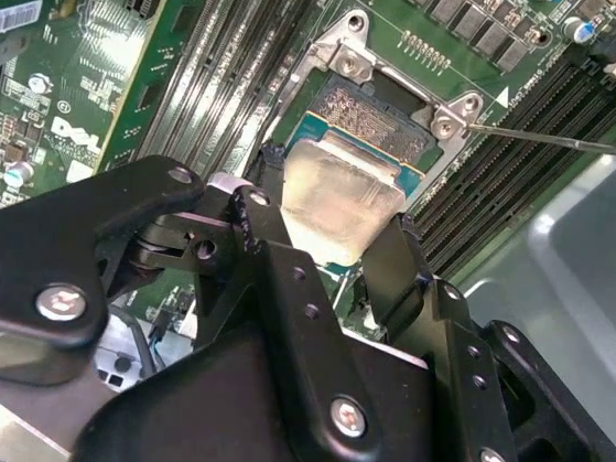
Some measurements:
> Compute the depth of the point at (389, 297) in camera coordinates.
0.133 m
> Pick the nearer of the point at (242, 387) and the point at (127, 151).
the point at (242, 387)
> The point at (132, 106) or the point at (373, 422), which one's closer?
the point at (373, 422)
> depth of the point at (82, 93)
0.171 m
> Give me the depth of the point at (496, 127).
0.178 m
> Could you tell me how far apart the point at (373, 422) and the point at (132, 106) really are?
0.129 m
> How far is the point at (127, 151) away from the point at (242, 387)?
0.131 m
